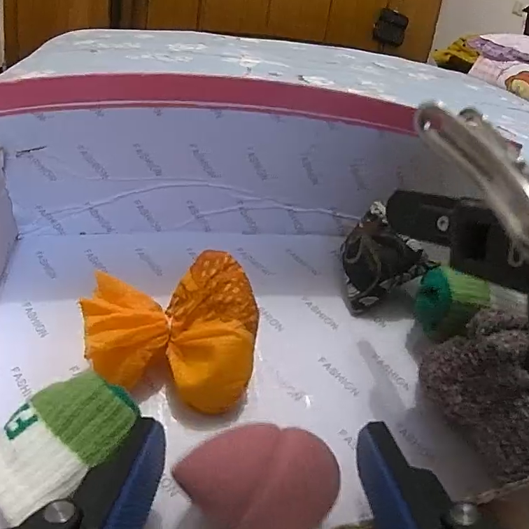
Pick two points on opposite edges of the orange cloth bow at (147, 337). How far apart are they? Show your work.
Physical size ≈ 6.3 cm
Opposite edges: (85, 344), (257, 327)
Apparent size = √((257 − 85)² + (344 − 327)²) = 173 px
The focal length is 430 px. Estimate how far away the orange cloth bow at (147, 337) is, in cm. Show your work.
Distance from the camera = focal length × physical size / apparent size = 430 × 6.3 / 173 = 15.7 cm
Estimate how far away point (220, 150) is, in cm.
19.1
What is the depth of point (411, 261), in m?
0.198
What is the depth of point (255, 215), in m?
0.228
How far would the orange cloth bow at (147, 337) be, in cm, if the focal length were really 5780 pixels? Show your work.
Distance from the camera = focal length × physical size / apparent size = 5780 × 6.3 / 173 = 210.5 cm
